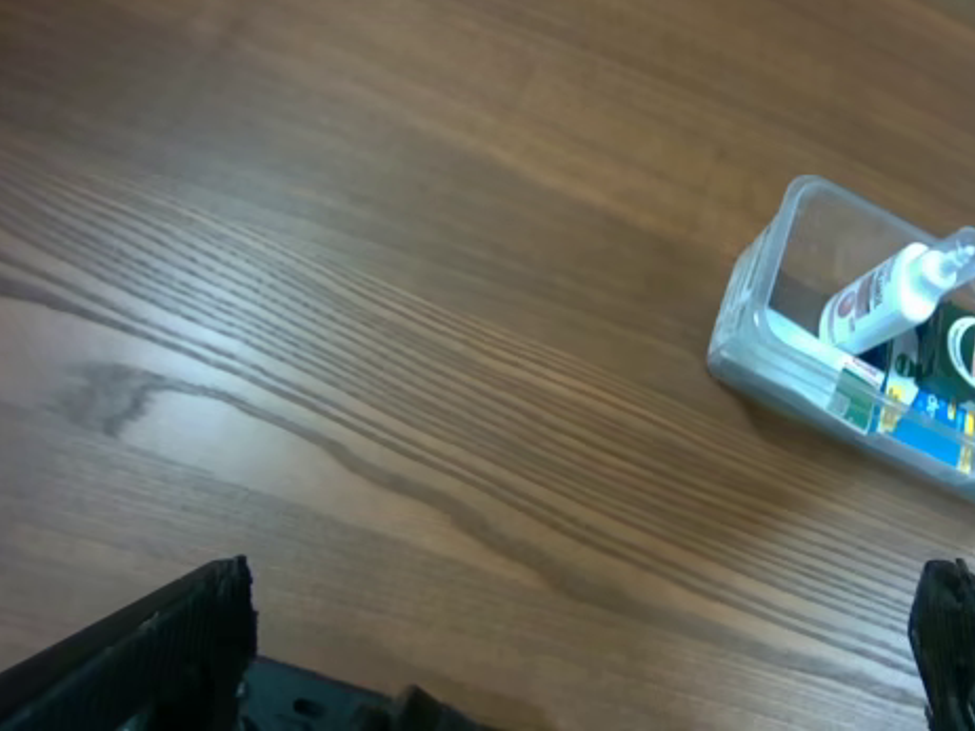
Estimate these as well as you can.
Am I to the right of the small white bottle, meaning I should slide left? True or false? false
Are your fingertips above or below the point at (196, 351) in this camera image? below
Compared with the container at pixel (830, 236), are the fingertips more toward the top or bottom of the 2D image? bottom
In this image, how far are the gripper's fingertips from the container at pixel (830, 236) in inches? 17.6
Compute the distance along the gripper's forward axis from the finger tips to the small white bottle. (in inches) 13.6
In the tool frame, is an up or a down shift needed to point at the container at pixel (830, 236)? down
